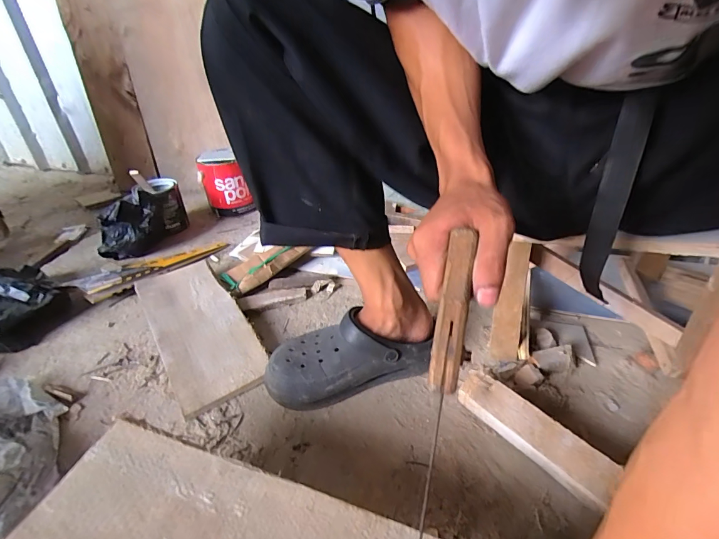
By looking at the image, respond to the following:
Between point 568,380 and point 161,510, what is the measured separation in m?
0.533

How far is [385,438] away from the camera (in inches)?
19.16

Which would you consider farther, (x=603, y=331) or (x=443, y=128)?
(x=603, y=331)

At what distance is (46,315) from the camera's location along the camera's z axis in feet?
2.206

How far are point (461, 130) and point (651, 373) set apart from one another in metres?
0.494

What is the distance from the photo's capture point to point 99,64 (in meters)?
1.175

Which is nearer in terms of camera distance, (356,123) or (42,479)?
(356,123)

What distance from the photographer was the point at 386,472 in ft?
1.474

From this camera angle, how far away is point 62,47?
1.646 metres

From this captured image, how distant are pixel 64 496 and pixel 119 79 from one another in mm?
1277

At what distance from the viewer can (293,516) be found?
13.04 inches

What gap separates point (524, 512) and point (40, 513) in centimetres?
48.1

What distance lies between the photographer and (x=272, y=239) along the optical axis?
459mm

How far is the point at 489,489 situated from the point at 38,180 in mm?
2089

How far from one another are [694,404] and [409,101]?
343 millimetres

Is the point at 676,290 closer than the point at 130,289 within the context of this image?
Yes

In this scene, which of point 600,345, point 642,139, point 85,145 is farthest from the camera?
point 85,145

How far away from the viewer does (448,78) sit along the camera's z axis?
1.139ft

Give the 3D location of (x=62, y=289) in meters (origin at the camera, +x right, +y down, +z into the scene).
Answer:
(-0.584, 0.040, 0.724)

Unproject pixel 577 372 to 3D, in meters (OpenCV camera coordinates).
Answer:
(0.326, 0.154, 0.550)

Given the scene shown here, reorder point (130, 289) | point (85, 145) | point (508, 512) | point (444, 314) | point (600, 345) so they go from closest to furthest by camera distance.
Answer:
point (444, 314), point (508, 512), point (600, 345), point (130, 289), point (85, 145)

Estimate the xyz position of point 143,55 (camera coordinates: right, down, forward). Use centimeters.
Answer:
(-63.2, -62.5, 107.5)

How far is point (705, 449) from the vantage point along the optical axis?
0.151 m
